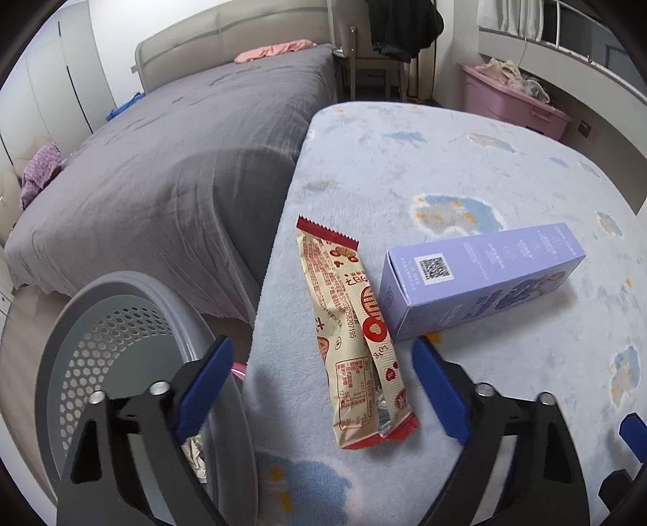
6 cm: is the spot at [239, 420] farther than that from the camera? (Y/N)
Y.
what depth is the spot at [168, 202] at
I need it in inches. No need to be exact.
Roughly 9 in.
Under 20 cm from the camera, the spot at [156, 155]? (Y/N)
N.
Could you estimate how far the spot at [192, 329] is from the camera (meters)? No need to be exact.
Its depth is about 0.12 m.
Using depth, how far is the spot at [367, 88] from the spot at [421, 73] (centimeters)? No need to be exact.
It's about 46 cm.
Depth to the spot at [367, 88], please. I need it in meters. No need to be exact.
1.49 m.
